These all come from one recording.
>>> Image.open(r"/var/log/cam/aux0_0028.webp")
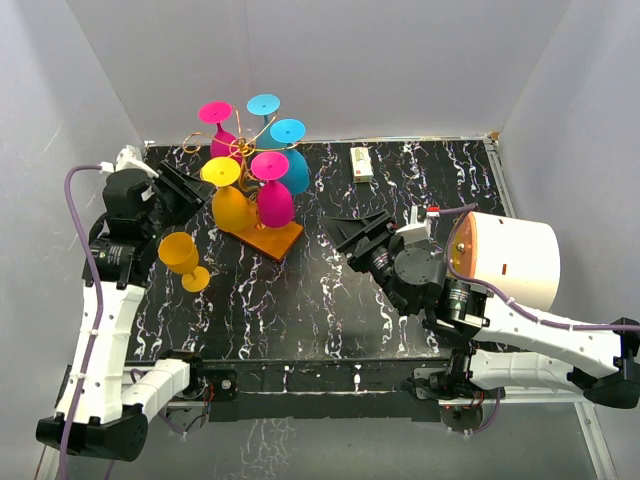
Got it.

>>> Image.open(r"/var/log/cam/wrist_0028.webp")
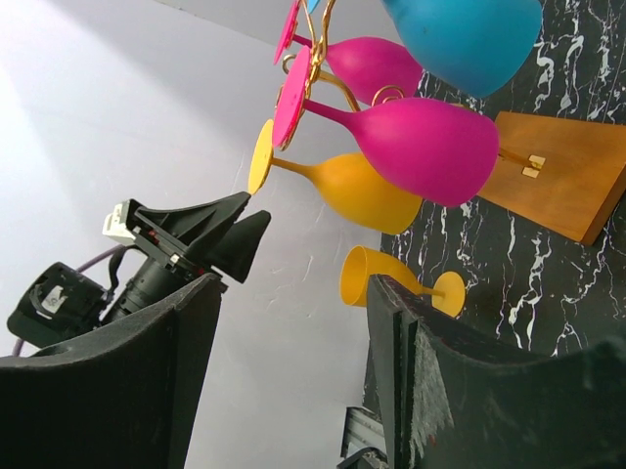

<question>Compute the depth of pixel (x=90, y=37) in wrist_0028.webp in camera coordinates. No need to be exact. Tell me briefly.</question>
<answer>The depth is 718 mm.</answer>
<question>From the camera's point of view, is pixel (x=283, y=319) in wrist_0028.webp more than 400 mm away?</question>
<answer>yes</answer>
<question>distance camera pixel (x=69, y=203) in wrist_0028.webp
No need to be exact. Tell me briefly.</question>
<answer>Somewhere near 666 mm.</answer>
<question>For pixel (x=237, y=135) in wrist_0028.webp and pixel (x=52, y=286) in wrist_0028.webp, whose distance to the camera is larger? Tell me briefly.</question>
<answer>It's pixel (x=237, y=135) in wrist_0028.webp.</answer>
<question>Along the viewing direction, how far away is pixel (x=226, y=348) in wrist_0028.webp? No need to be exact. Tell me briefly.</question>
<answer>Somewhere near 717 mm.</answer>
